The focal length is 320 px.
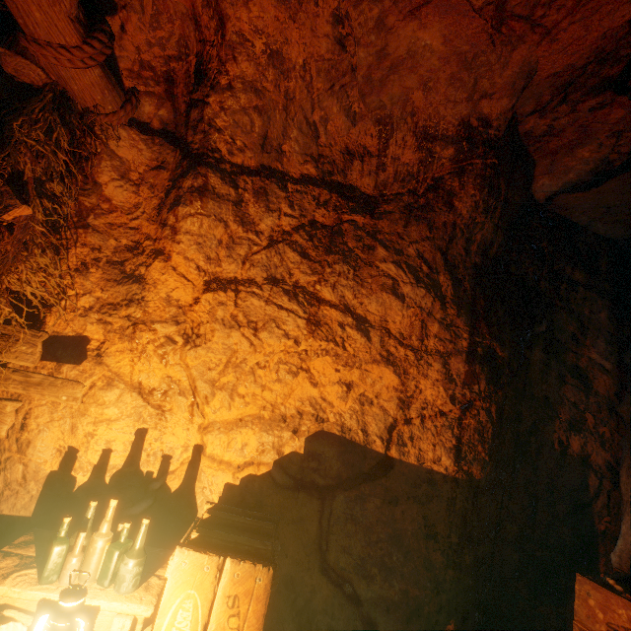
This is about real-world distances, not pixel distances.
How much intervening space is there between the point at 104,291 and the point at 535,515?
4.50 meters

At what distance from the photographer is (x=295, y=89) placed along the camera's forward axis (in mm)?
2396

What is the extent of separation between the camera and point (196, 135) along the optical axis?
7.77ft

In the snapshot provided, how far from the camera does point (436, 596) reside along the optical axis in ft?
7.84

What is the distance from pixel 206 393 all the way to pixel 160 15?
9.20ft

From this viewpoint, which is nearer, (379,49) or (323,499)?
(379,49)

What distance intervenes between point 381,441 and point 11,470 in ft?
9.79

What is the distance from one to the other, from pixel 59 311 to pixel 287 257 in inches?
69.7

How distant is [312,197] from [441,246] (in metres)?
1.26

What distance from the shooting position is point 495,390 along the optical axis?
288cm

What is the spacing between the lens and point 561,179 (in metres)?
3.00

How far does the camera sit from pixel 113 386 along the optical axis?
249 cm

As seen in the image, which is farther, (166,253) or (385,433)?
(385,433)

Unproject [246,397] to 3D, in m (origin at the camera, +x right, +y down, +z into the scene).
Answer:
(-0.61, 0.73, 2.79)

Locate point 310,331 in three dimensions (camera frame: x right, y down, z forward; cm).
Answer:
(-5, 14, 274)

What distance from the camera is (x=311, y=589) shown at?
2490 mm

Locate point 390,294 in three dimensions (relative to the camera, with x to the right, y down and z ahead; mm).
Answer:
(668, -188, 2795)

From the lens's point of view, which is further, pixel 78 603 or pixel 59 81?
pixel 59 81

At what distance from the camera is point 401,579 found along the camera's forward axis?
243cm

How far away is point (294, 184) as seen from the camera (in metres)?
2.82

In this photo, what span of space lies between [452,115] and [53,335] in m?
3.63
